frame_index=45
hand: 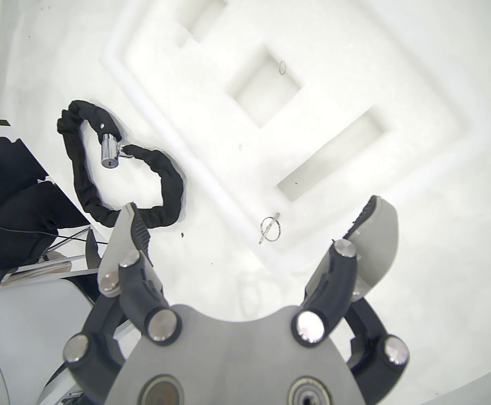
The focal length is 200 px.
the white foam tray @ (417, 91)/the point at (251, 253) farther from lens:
The point at (251, 253).
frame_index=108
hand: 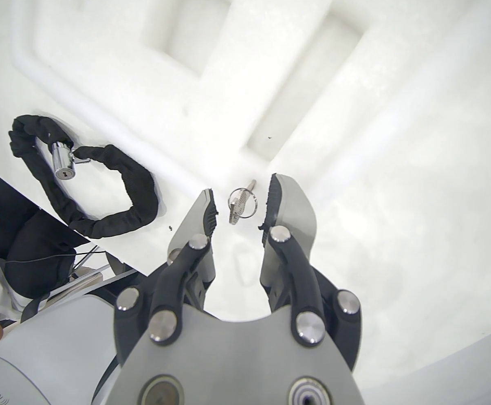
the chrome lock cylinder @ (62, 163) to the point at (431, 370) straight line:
53.5 cm.
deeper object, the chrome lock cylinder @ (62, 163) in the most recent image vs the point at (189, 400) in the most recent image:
The chrome lock cylinder @ (62, 163) in the most recent image.
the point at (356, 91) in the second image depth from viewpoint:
10.3 cm.
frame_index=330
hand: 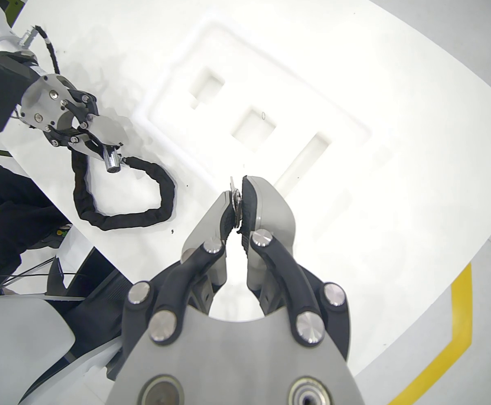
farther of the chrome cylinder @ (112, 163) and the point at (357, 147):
The chrome cylinder @ (112, 163).
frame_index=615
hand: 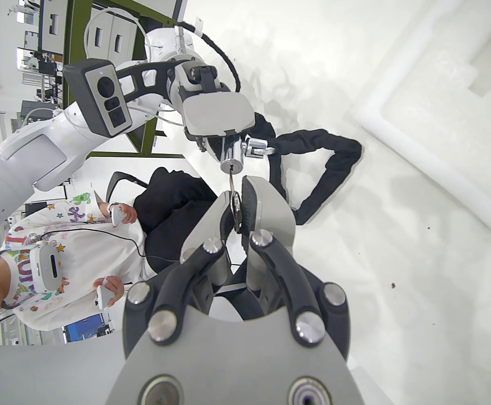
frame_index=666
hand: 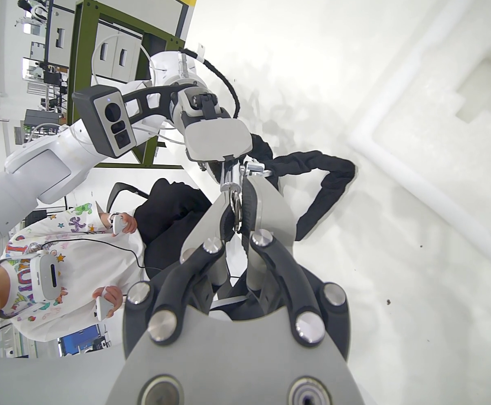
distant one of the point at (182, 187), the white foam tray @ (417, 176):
The point at (182, 187).
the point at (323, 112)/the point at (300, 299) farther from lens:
The point at (323, 112).
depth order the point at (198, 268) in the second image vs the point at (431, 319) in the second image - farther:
The point at (431, 319) in the second image.
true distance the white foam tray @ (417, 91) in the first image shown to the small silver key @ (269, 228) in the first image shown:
15.6 cm.
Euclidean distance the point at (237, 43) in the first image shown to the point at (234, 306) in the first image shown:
30.8 cm.
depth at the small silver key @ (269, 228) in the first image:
18.4 cm.
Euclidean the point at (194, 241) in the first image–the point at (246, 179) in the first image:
13.7 cm.
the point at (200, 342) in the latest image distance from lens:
5.7 cm.
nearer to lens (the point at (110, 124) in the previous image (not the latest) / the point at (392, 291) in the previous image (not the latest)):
The point at (110, 124) in the previous image (not the latest).
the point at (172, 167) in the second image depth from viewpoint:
15.9 cm.
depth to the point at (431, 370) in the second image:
24.4 cm.
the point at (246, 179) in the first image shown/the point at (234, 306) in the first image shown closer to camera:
The point at (246, 179) in the first image shown.
